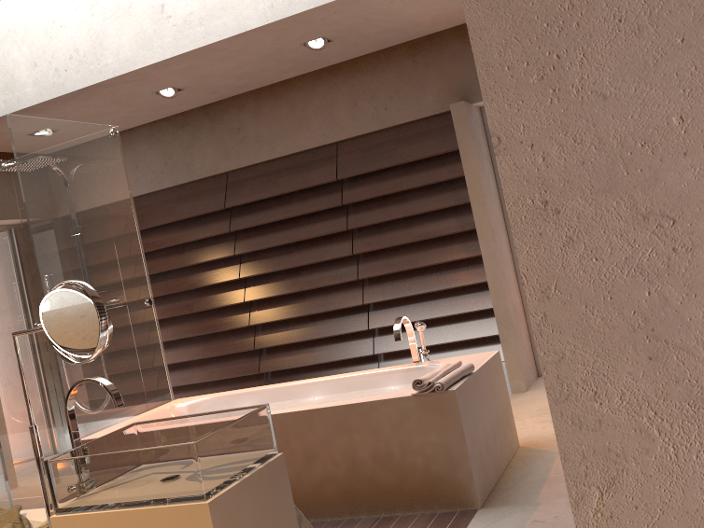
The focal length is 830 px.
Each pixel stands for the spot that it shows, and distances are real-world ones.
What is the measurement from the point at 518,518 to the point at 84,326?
208cm

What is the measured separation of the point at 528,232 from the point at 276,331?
5571 mm

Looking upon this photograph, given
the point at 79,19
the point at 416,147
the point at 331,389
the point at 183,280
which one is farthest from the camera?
the point at 183,280

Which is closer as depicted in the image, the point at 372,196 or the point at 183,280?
the point at 372,196

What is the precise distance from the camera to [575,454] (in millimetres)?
1002

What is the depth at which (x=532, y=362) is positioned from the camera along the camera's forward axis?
5.95 meters

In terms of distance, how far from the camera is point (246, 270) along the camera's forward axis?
6.51 meters

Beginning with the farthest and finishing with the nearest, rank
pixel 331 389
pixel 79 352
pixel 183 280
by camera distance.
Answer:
pixel 183 280, pixel 331 389, pixel 79 352

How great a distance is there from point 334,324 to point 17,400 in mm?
2314

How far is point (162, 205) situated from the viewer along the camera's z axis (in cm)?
681

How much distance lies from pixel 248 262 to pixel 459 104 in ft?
6.90

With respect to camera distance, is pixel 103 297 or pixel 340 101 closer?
pixel 103 297

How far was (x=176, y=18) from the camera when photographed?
4.81 metres

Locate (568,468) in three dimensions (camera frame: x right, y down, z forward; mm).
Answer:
(259, 246, 1006)

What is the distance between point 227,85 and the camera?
19.1ft

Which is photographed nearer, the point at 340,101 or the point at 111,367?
the point at 111,367

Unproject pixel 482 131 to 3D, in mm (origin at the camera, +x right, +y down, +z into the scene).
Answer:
(932, -954, 5930)

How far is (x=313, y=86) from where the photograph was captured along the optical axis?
20.4 feet

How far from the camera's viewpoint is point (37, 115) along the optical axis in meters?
5.53

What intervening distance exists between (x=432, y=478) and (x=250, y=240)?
338cm

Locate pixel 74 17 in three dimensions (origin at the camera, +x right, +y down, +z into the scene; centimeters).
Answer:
(-173, -153, 508)

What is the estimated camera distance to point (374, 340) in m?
6.18

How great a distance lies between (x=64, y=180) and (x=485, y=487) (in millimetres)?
2717
